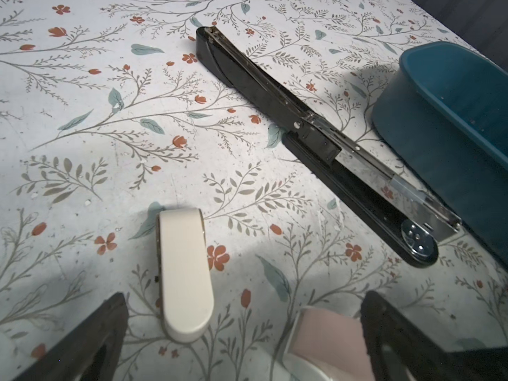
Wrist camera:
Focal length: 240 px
What's the horizontal offset of the blue tray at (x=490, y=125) from the tool tip in this view? Report lengths in cm. Count right as positive. 31.2
What's the approach distance from the fingertips to the blue tray? Report lengths in cm. 22.2
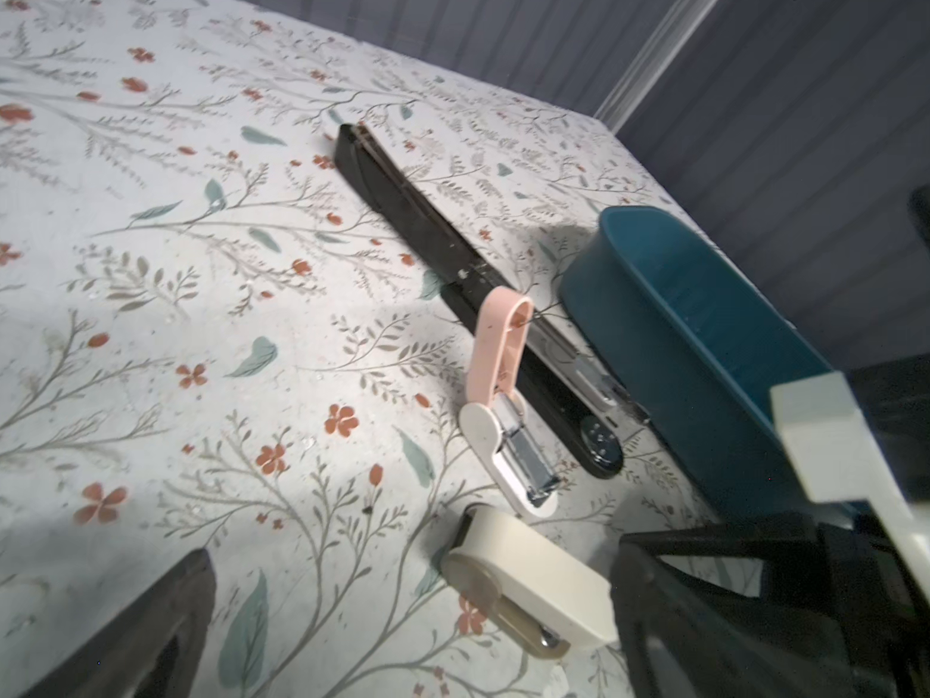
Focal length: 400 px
What's the horizontal offset of the cream stapler at (x=544, y=597) from the tool tip in this view? Report lengths in cm. Count right as positive. 5.0
What's the approach distance from the fingertips to the cream stapler at (x=544, y=597)? Report lengths in cm. 3.1
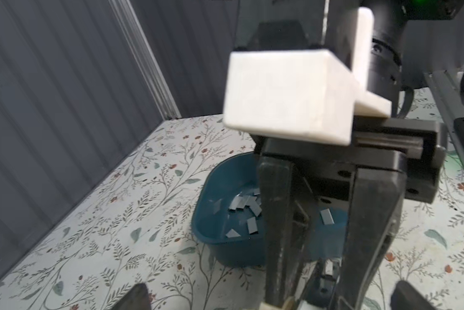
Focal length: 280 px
What's the horizontal offset of the blue tray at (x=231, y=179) from the tool tip in this view? Report lengths in cm. Positive means right. -5.8
What's the approach distance from the fingertips to the blue tray? Report lengths in cm. 32.5
